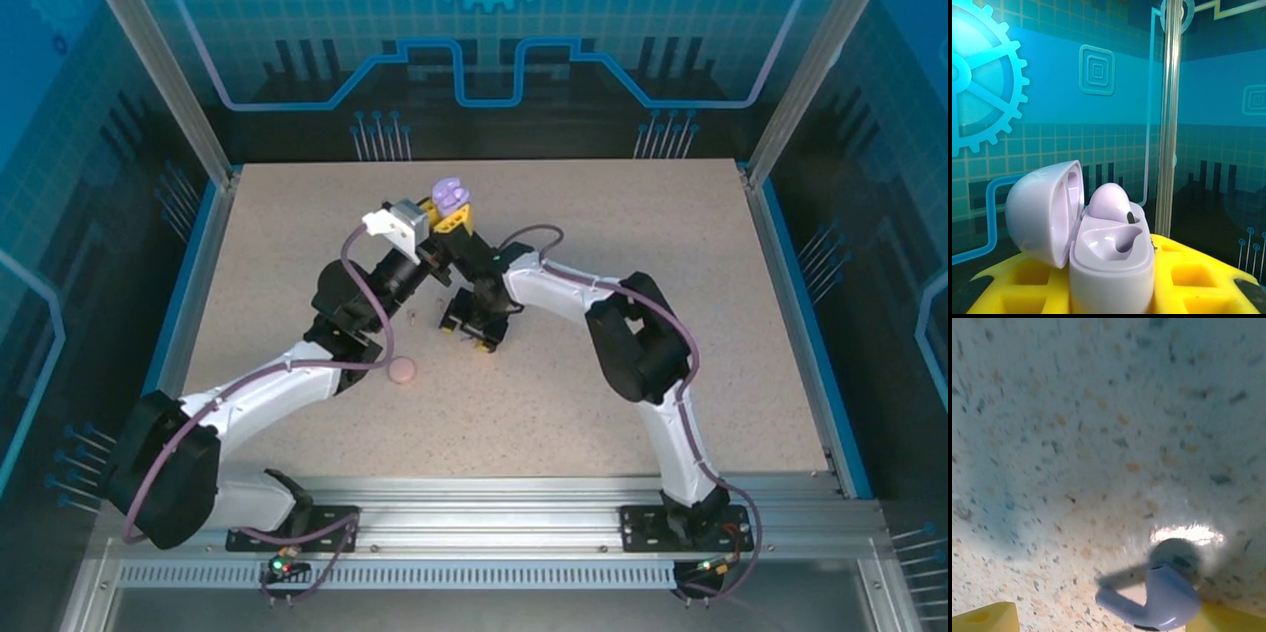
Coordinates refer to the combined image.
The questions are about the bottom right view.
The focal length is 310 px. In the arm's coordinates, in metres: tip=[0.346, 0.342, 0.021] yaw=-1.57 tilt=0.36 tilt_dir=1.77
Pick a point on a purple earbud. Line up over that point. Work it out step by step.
Purple earbud: at (1159, 596)
Spot straight below the gripper: (1108, 603)
Offset right in the image: about 0.016 m
Offset up in the image: about 0.011 m
Image right, in the arm's axes = (cos(yaw), sin(yaw)) = (cos(-1.57), sin(-1.57)) = (0.001, -1.000)
Image up, in the arm's axes = (-sin(yaw), cos(yaw)) = (1.000, 0.001)
Move = offset right * image right + offset up * image up = 0.016 * (0.001, -1.000) + 0.011 * (1.000, 0.001) = (0.011, -0.016) m
New position = tip + move = (0.346, 0.342) + (0.011, -0.016) = (0.357, 0.326) m
Distance to move = sqrt(0.011^2 + (-0.016)^2) = 0.019 m
Lined up before the move (within 0.02 m)? 0.019 < 0.02, so yes
